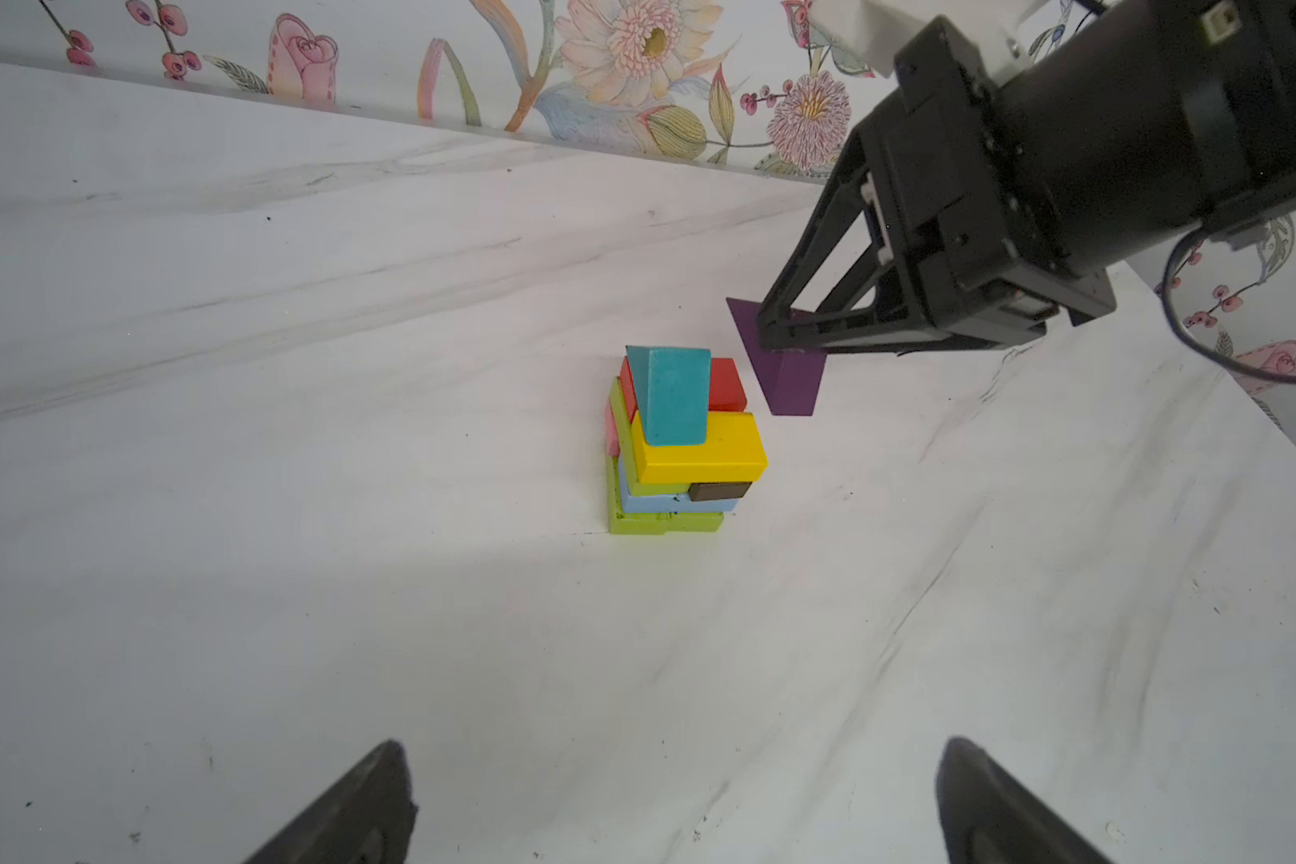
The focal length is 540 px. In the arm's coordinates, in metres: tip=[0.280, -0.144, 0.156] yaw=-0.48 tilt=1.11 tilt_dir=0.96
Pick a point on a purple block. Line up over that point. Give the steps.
Purple block: pixel (782, 364)
Spot straight below the gripper: (576, 837)
Offset right in the picture ≈ 0.062 m
Offset up in the picture ≈ 0.158 m
Picture right, in the arm's axes = (cos(yaw), sin(yaw)) = (cos(-0.48), sin(-0.48)) = (0.887, -0.462)
Picture up, in the arm's axes = (-sin(yaw), cos(yaw)) = (0.462, 0.887)
Move = offset right · picture right + offset up · picture up = 0.062 · (0.887, -0.462) + 0.158 · (0.462, 0.887) = (0.128, 0.112) m
Goal = tip + move = (0.280, -0.144) + (0.128, 0.112) = (0.408, -0.032) m
Distance to move = √(0.128² + 0.112²) = 0.170 m
Lined up before the move (within 0.02 m)? 0.170 ≥ 0.02, so no
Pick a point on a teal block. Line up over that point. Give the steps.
Teal block: pixel (670, 371)
Spot straight below the gripper: (576, 837)
Offset right in the picture ≈ 0.016 m
Offset up in the picture ≈ 0.158 m
Picture right, in the arm's axes = (cos(yaw), sin(yaw)) = (cos(-0.48), sin(-0.48)) = (0.887, -0.462)
Picture up, in the arm's axes = (-sin(yaw), cos(yaw)) = (0.462, 0.887)
Move = offset right · picture right + offset up · picture up = 0.016 · (0.887, -0.462) + 0.158 · (0.462, 0.887) = (0.087, 0.133) m
Goal = tip + move = (0.280, -0.144) + (0.087, 0.133) = (0.367, -0.011) m
Distance to move = √(0.087² + 0.133²) = 0.159 m
Lined up before the move (within 0.02 m)? 0.159 ≥ 0.02, so no
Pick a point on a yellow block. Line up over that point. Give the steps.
Yellow block: pixel (729, 457)
Spot straight below the gripper: (576, 837)
Offset right in the picture ≈ 0.051 m
Offset up in the picture ≈ 0.137 m
Picture right, in the arm's axes = (cos(yaw), sin(yaw)) = (cos(-0.48), sin(-0.48)) = (0.887, -0.462)
Picture up, in the arm's axes = (-sin(yaw), cos(yaw)) = (0.462, 0.887)
Move = offset right · picture right + offset up · picture up = 0.051 · (0.887, -0.462) + 0.137 · (0.462, 0.887) = (0.109, 0.098) m
Goal = tip + move = (0.280, -0.144) + (0.109, 0.098) = (0.389, -0.046) m
Distance to move = √(0.109² + 0.098²) = 0.147 m
Lined up before the move (within 0.02 m)? 0.147 ≥ 0.02, so no
